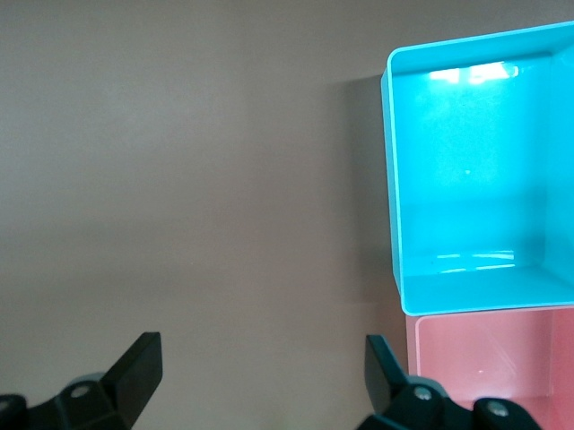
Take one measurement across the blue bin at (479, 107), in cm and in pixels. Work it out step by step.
True size ≈ 31.6 cm
Opposite edges: (476, 37), (493, 308)
Apparent size = sqrt((493 - 476)^2 + (308 - 37)^2) = 272 px
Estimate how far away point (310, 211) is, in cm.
51.7
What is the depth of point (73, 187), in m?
0.535
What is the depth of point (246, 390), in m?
0.596
